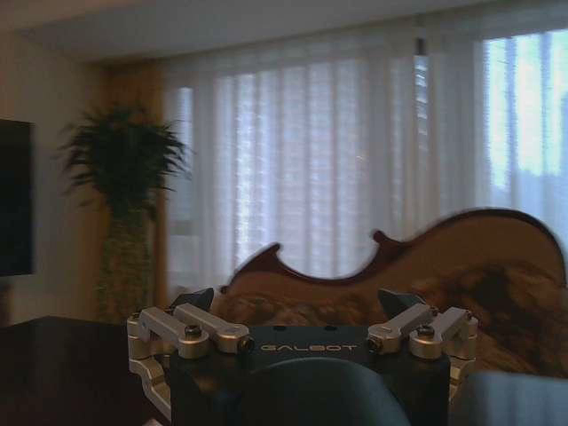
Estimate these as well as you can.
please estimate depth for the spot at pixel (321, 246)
248 cm

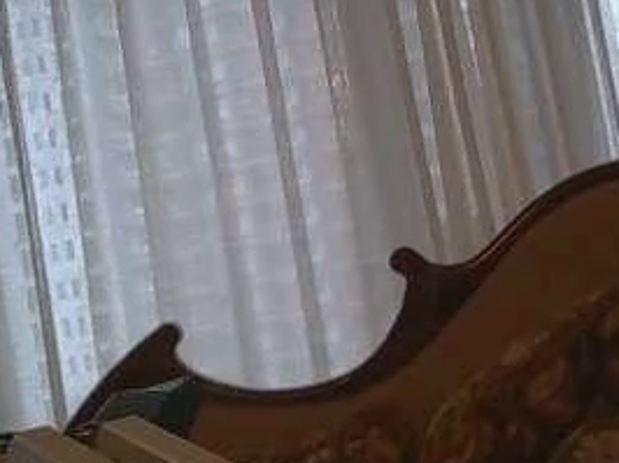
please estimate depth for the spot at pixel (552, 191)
195 cm

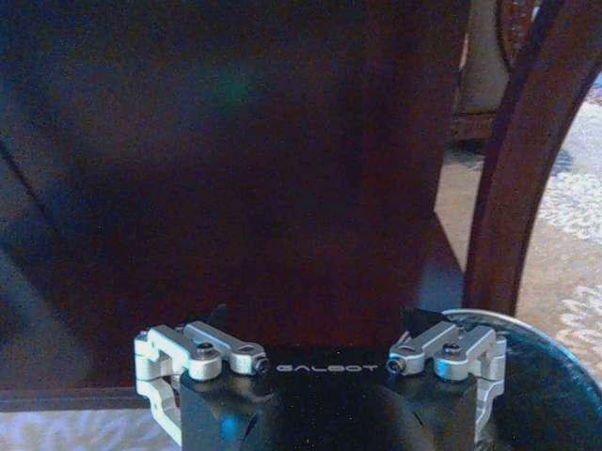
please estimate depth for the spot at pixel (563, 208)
104 cm

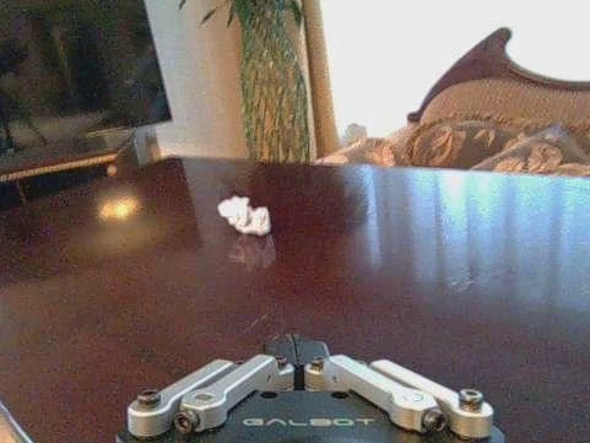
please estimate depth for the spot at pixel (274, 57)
204 cm

